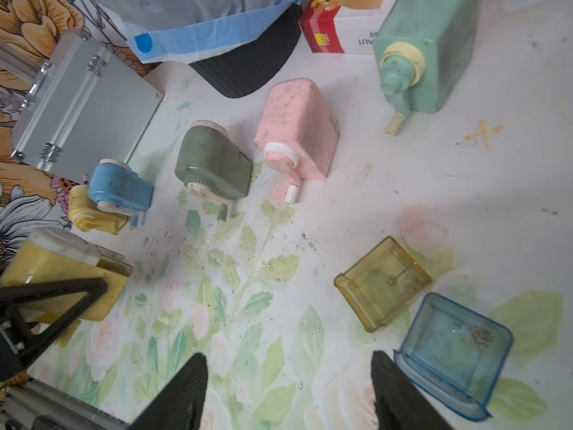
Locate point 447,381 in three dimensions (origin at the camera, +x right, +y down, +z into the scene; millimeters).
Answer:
(114, 109, 165)

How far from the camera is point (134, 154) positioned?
526 mm

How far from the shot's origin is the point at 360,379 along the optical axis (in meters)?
0.196

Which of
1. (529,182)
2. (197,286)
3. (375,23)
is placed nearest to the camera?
(529,182)

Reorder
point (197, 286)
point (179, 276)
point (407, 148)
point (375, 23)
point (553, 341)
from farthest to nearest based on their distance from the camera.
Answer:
point (179, 276), point (197, 286), point (375, 23), point (407, 148), point (553, 341)

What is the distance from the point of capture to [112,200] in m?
0.405

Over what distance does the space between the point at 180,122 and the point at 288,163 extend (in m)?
0.336

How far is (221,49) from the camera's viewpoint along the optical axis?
0.311 meters

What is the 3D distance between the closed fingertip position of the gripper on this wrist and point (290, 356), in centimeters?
15.8

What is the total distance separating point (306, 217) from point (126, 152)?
0.502m

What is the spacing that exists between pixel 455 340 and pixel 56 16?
2.888 feet

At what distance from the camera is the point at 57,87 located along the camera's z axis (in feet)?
1.458

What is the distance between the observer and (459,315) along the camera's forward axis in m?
0.173

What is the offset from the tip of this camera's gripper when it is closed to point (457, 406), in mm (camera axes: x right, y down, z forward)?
(107, 59, 54)

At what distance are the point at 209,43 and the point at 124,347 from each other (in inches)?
16.64

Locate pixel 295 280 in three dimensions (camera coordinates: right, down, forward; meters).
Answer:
(0.009, 0.065, 0.253)

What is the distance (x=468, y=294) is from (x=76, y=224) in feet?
1.814

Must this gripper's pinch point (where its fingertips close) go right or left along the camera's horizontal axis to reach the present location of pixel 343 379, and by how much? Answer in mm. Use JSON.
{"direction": "right", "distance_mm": 48}

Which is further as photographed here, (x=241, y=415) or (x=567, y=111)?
(x=241, y=415)

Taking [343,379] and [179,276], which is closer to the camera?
[343,379]

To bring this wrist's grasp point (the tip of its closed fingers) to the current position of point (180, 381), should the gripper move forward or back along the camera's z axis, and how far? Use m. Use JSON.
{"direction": "back", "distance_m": 0.020}

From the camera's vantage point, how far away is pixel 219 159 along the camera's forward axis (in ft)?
0.921

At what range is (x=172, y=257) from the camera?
36.6 cm

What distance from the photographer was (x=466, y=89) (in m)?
0.221

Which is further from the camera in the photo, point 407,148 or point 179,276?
point 179,276

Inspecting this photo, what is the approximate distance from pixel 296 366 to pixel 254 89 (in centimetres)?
35.7

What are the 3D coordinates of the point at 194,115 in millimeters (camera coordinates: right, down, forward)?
(-169, -170, 449)
